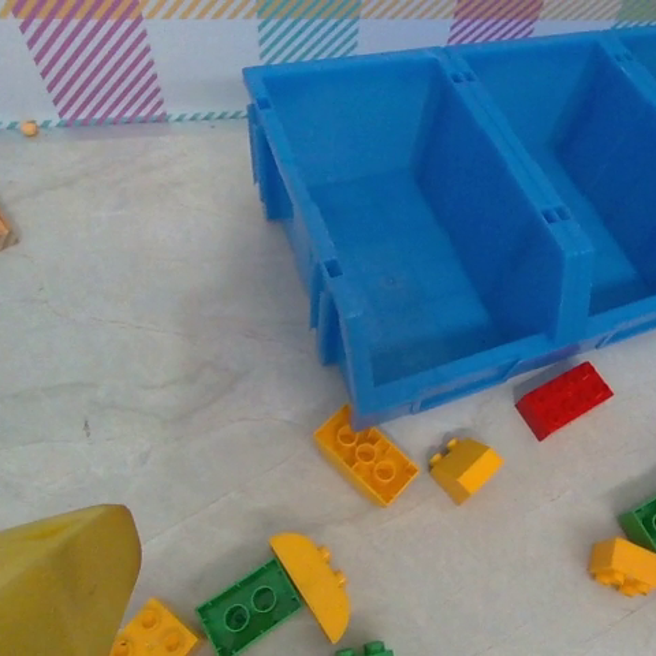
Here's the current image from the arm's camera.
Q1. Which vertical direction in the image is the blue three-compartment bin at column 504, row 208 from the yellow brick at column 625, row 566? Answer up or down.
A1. up

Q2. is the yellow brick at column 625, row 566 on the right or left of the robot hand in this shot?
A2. right

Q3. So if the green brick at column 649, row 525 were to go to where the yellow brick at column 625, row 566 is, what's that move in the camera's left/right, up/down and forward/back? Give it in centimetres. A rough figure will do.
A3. 3 centimeters left, then 2 centimeters down, then 3 centimeters back

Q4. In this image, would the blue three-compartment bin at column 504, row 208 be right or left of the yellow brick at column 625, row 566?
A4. left

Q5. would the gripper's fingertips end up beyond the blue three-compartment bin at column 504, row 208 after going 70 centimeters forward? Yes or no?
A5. yes

